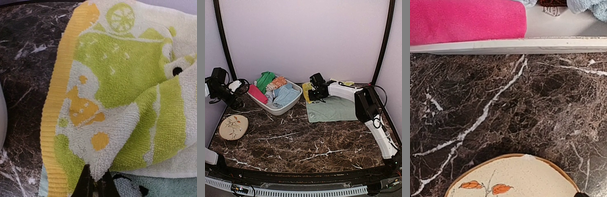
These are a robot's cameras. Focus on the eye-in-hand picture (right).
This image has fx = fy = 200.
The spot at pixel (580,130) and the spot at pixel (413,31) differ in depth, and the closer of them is the spot at pixel (413,31).
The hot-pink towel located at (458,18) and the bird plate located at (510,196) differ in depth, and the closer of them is the hot-pink towel.
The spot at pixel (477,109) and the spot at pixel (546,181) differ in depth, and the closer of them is the spot at pixel (546,181).
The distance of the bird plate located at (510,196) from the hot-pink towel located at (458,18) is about twenty-three centimetres.
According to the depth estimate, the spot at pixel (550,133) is twenty-five centimetres from the camera.
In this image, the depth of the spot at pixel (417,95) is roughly twenty-nine centimetres.
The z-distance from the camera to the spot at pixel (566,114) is twenty-five centimetres.
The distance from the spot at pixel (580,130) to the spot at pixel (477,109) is fifteen centimetres.
